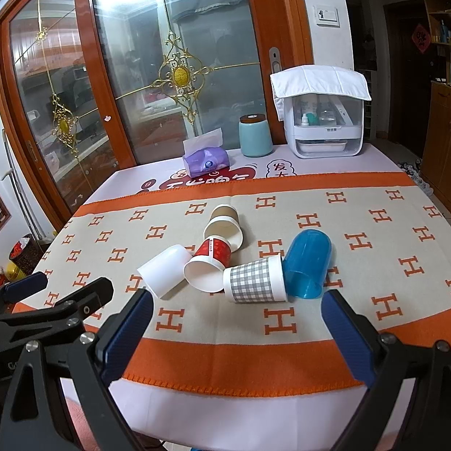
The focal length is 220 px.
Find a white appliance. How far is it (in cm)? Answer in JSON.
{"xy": [318, 100], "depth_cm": 56.0}
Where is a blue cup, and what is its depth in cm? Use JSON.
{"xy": [306, 263], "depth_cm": 29.7}
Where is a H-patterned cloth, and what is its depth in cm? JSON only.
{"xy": [401, 268], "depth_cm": 31.5}
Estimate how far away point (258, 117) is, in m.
0.672
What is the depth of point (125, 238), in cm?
50.3
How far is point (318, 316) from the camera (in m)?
0.291
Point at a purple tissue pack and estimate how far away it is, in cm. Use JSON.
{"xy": [207, 159], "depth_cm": 66.6}
